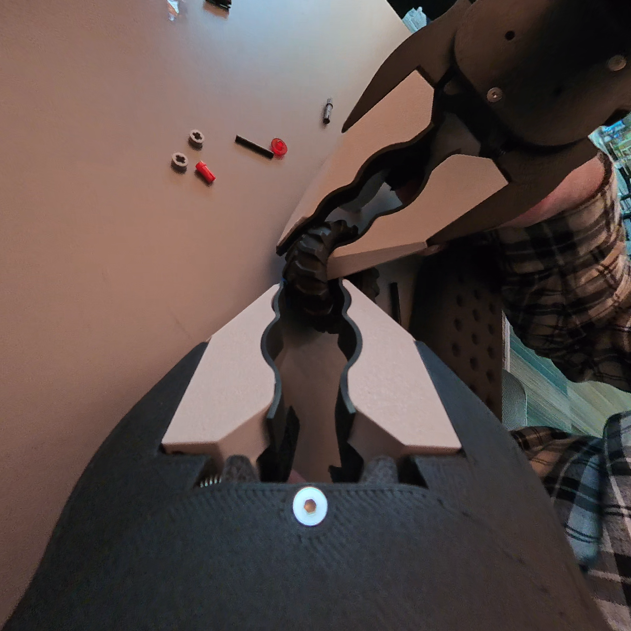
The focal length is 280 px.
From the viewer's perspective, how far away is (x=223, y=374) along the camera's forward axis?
8.1cm

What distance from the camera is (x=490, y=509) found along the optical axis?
53 millimetres

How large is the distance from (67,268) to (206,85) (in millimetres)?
134

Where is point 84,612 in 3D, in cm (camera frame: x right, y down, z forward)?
(-3.2, 4.1, 3.8)

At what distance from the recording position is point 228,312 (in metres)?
0.138

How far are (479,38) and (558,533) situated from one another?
0.557 ft

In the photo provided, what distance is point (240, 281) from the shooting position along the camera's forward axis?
0.145 meters

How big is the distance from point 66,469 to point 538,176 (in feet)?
0.701

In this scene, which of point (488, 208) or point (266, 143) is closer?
point (488, 208)

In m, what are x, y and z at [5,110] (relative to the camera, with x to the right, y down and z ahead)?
(-0.124, -0.082, 0.108)

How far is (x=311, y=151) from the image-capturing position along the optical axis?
198 millimetres

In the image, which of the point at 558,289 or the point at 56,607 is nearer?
the point at 56,607

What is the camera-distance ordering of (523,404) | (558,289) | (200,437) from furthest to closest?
(523,404)
(558,289)
(200,437)

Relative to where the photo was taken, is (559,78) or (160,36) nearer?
(559,78)

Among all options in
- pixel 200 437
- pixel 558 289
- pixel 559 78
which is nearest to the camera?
pixel 200 437

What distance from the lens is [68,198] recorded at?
0.370ft

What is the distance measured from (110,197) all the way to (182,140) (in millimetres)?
52

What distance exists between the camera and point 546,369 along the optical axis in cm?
206.5

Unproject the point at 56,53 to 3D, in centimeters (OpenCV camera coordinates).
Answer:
(-11.7, -11.8, 12.3)

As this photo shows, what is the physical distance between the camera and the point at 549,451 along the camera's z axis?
280 mm

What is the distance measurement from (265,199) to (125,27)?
4.30 inches

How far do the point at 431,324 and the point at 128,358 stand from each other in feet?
0.605

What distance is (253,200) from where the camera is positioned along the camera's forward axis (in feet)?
0.529
